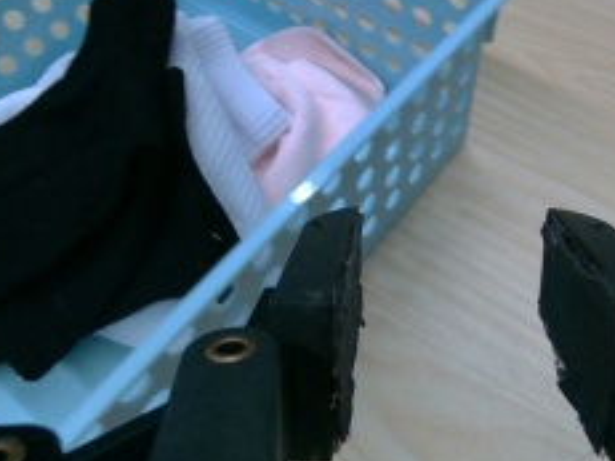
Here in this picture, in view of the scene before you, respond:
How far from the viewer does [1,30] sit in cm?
28.5

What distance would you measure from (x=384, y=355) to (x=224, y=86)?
0.425 ft

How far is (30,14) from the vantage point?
28.9 cm

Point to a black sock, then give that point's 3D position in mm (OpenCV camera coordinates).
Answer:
(38, 211), at (-96, -7, 229)

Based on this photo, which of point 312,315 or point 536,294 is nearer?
point 312,315

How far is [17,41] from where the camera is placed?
0.292 meters

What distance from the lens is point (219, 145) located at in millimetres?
221

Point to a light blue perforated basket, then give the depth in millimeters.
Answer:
(421, 139), 210 millimeters

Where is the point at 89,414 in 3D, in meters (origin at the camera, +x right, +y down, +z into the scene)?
(-0.047, 0.041, 0.138)

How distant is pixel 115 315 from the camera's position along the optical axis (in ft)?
0.728

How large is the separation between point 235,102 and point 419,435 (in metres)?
0.151

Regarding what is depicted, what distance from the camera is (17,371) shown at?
219 millimetres

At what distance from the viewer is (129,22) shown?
8.84 inches

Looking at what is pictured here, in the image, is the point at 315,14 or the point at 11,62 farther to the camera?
the point at 11,62

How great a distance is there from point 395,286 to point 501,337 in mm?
45

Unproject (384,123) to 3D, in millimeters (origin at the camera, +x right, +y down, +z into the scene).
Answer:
(22, -30, 164)

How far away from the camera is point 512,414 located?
0.195 metres

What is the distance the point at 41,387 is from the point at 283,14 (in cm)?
19.5

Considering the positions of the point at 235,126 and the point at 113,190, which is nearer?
the point at 113,190
